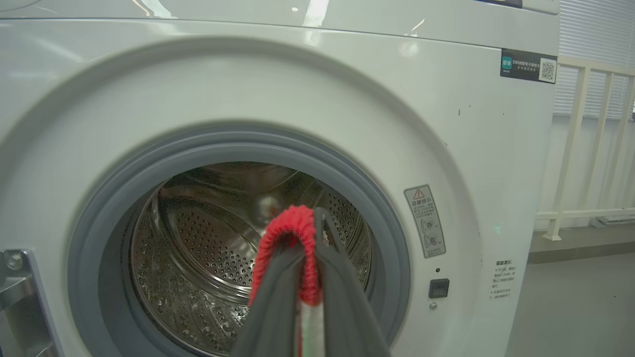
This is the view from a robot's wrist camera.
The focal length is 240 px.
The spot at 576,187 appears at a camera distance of 1205 mm.
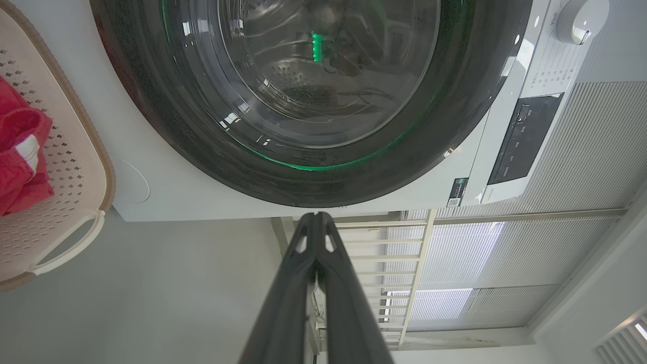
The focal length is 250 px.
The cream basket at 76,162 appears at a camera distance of 352 mm.
